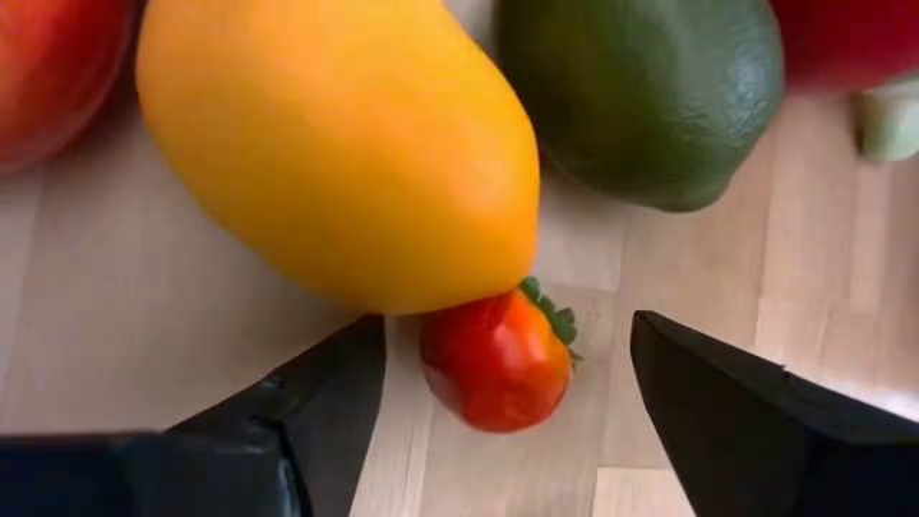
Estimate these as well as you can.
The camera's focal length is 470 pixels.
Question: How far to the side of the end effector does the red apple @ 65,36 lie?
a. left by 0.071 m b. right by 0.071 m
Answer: a

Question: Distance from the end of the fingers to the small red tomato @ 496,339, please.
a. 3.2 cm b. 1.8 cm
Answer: b

